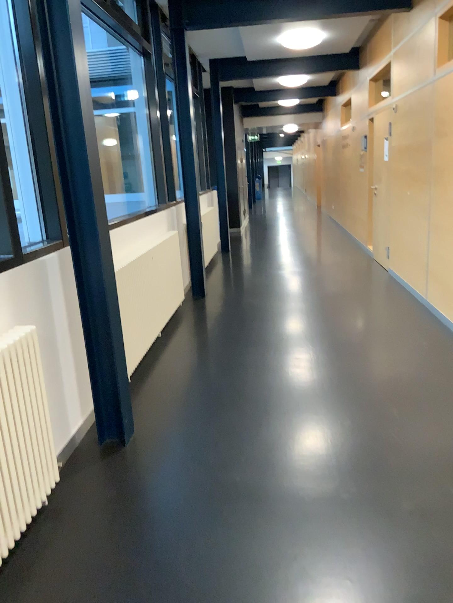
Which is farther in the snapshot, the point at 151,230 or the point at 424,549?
the point at 151,230

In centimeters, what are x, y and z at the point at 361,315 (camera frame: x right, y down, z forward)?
(127, 20, 471)

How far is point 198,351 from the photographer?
4086 mm

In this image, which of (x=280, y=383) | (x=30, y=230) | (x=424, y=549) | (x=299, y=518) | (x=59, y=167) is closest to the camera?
(x=424, y=549)

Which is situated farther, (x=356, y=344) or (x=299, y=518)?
(x=356, y=344)

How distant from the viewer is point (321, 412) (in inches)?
117

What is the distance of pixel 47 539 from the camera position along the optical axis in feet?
6.62

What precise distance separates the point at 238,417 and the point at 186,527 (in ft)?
3.17

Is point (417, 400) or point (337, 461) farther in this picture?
point (417, 400)

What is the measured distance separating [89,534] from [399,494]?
132 centimetres

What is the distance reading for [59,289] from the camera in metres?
2.62

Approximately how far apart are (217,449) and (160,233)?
2.33 metres

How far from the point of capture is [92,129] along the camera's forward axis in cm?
239

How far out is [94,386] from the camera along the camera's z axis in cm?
272

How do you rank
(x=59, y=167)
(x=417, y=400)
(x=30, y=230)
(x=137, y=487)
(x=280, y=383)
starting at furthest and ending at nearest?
(x=280, y=383) → (x=417, y=400) → (x=30, y=230) → (x=59, y=167) → (x=137, y=487)

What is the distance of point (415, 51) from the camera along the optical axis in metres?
4.72

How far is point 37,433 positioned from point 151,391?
1343 mm

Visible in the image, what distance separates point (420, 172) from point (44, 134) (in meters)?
3.56

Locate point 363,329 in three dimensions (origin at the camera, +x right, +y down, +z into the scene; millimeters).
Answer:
(1191, 302, 4332)

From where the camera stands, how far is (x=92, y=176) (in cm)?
242

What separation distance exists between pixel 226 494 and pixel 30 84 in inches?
89.4

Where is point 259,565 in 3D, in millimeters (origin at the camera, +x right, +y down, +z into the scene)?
(125, 995, 1841)

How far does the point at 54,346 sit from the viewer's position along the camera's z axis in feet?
8.34
